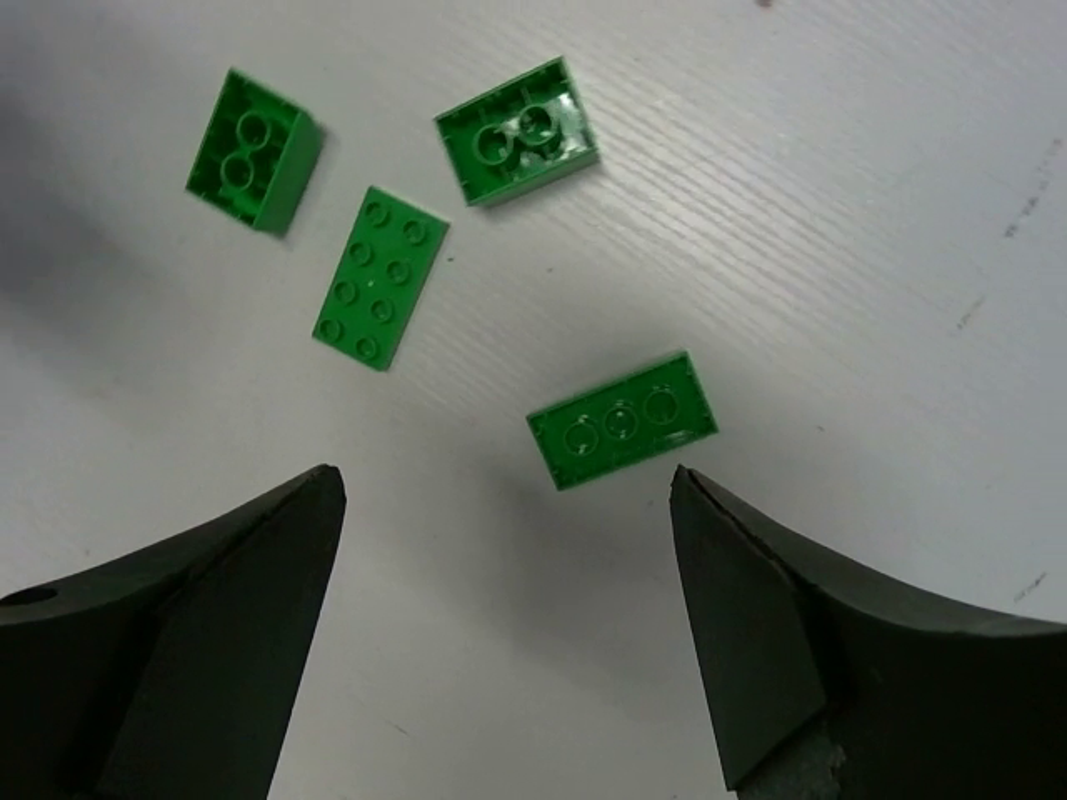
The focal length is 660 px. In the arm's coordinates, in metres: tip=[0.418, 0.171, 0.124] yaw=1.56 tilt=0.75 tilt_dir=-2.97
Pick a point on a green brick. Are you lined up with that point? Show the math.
Green brick: at (394, 242)
Spot straight below the gripper: (562, 413)
Error right in the picture ≈ -0.064 m
Error up in the picture ≈ 0.063 m
Picture right, in the arm's axes = (cos(yaw), sin(yaw)) = (cos(1.56), sin(1.56)) = (0.011, 1.000)
Picture up, in the arm's axes = (-sin(yaw), cos(yaw)) = (-1.000, 0.011)
Move = error right × picture right + error up × picture up = -0.064 × (0.011, 1.000) + 0.063 × (-1.000, 0.011) = (-0.064, -0.063) m
Goal = tip + move = (0.418, 0.171) + (-0.064, -0.063) = (0.354, 0.108) m
Distance to move = √((-0.064)² + (-0.063)²) = 0.090 m
Lined up (within 0.02 m)? 0.090 ≥ 0.02, so no
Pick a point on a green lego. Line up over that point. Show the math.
Green lego: at (524, 134)
Spot straight below the gripper: (562, 413)
Error right in the picture ≈ -0.012 m
Error up in the picture ≈ 0.097 m
Picture right, in the arm's axes = (cos(yaw), sin(yaw)) = (cos(1.56), sin(1.56)) = (0.011, 1.000)
Picture up, in the arm's axes = (-sin(yaw), cos(yaw)) = (-1.000, 0.011)
Move = error right × picture right + error up × picture up = -0.012 × (0.011, 1.000) + 0.097 × (-1.000, 0.011) = (-0.097, -0.011) m
Goal = tip + move = (0.418, 0.171) + (-0.097, -0.011) = (0.321, 0.160) m
Distance to move = √((-0.097)² + (-0.011)²) = 0.098 m
Already lined up (within 0.02 m)? 0.098 ≥ 0.02, so no
